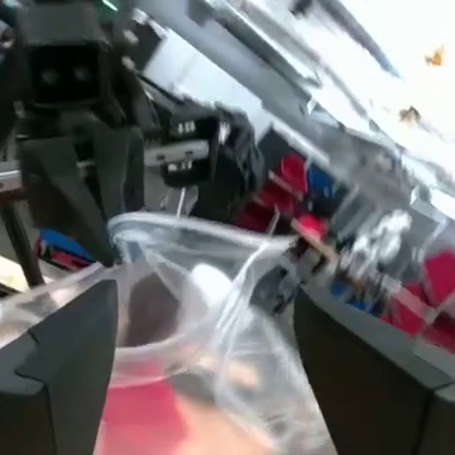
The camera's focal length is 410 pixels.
Q: i need the depth for the bag @ (192, 297)
A: 8.6 cm
B: 4.1 cm
C: 18.2 cm
A: C
